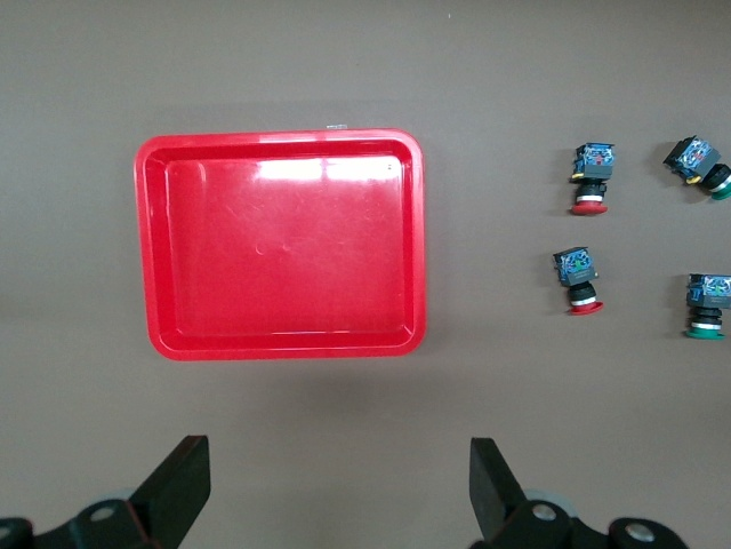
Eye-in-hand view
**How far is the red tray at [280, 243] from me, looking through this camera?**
54.2 cm from the camera.

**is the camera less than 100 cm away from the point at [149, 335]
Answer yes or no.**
Yes

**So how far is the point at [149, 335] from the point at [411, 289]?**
Roughly 32.0 cm.

